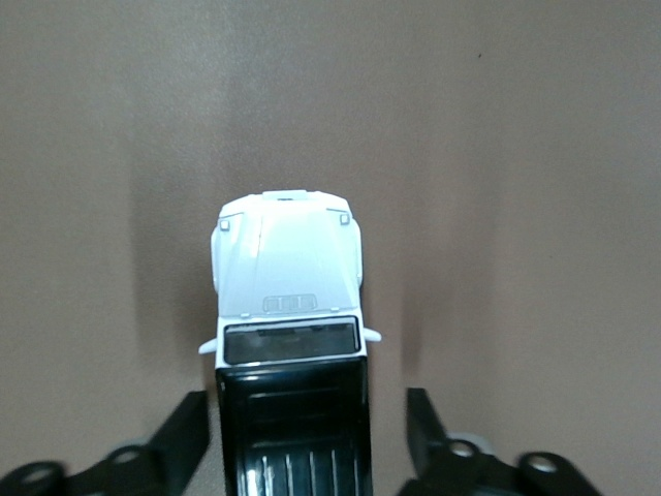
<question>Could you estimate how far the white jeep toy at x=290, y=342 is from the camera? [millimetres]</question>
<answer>118 millimetres.</answer>
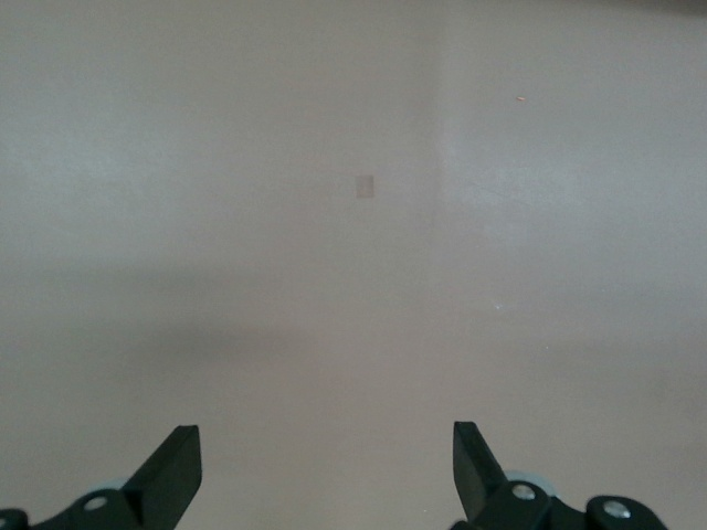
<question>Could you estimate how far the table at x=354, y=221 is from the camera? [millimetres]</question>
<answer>566 millimetres.</answer>
